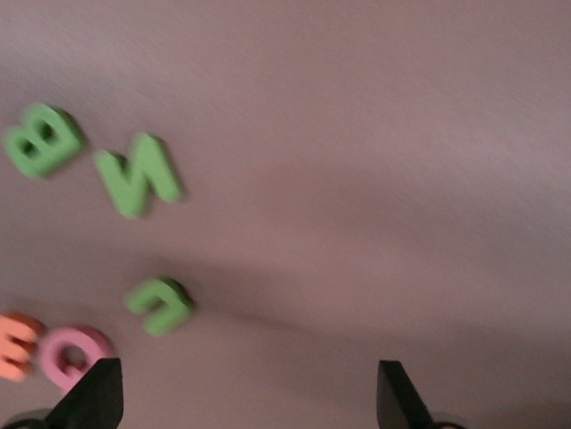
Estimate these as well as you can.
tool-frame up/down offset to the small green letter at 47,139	9.5 centimetres up
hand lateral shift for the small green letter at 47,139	9.7 centimetres to the left
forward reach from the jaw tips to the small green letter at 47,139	4.8 centimetres
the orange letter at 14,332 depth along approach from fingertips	5.4 centimetres
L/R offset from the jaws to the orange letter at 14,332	12.1 centimetres to the left
